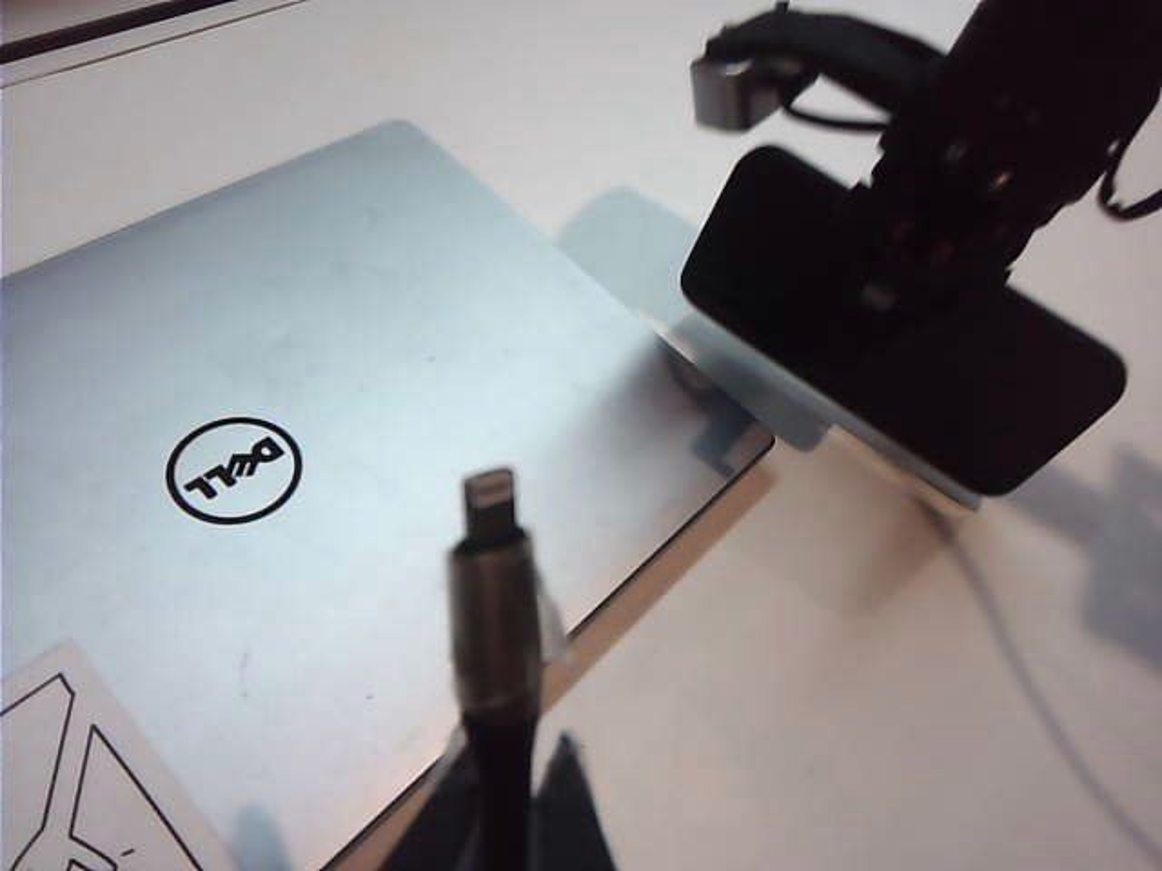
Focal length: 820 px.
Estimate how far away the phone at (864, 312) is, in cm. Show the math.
Real size ≈ 15.8 cm
Endpoints: (710, 218), (1074, 440)
Size in the image = √((1074 - 710)² + (440 - 218)²) = 426 px
Depth = focal length × real size / size in the image = 820 × 15.8 / 426 = 30.4 cm
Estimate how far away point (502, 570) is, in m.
0.078
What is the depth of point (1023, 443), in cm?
31.0
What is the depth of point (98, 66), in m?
0.387
